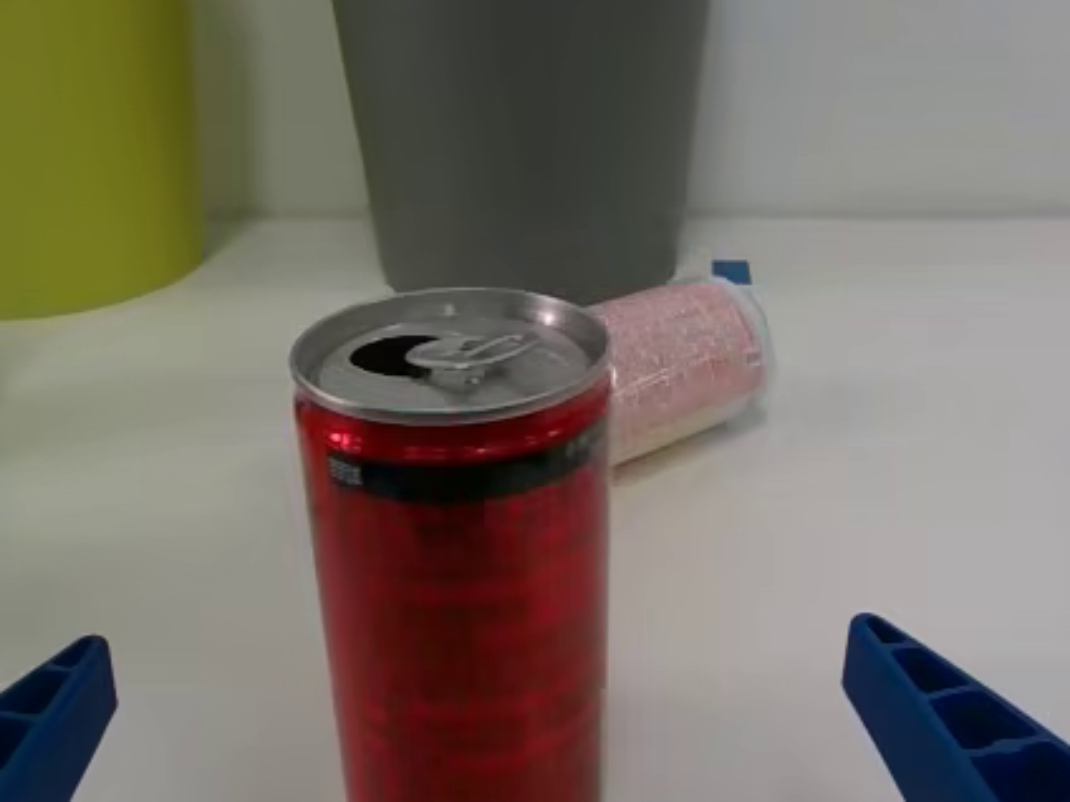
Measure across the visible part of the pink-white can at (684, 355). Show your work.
True size: about 5.2 cm
Edges: (675, 283), (694, 435)
Size in the image = sqrt((694 - 675)^2 + (435 - 283)^2) = 153 px
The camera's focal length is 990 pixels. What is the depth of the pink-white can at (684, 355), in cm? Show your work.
Distance = focal length * true size / size in the image = 990 * 5.2 / 153 = 33.6 cm
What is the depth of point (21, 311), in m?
0.488
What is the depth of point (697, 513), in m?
0.306
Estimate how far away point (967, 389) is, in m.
0.376
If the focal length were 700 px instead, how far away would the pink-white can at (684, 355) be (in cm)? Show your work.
Distance = focal length * true size / size in the image = 700 * 5.2 / 153 = 23.8 cm
